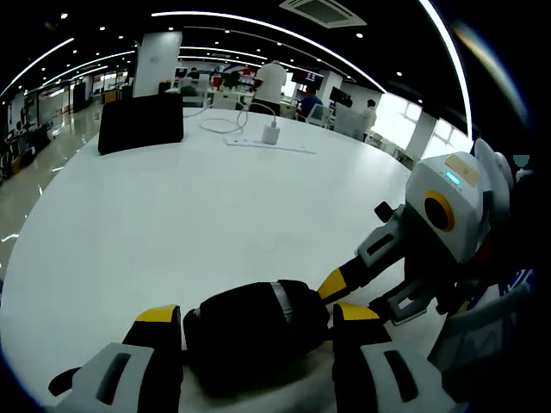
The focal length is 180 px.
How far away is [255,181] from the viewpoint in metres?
0.322

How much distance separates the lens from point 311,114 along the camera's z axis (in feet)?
9.140

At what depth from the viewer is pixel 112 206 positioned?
0.193 metres

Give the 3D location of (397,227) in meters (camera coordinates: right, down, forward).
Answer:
(0.116, 0.009, 0.132)

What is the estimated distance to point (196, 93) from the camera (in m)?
2.244

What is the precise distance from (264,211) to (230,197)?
56mm

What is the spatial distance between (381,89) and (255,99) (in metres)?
4.888

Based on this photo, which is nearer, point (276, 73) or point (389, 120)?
point (276, 73)

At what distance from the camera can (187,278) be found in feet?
0.522

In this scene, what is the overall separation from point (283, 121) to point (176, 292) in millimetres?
993

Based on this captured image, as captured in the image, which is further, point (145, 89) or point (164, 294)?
point (145, 89)

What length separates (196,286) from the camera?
0.510 ft

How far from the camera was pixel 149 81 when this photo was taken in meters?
3.117

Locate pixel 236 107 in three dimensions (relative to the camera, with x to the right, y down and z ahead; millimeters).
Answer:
(-550, -2029, 2904)

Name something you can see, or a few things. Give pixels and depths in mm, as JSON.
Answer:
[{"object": "tape measure", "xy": [258, 331], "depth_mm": 65}]

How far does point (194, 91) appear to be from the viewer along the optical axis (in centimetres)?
221.6

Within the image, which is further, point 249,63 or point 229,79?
point 249,63

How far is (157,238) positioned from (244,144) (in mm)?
351
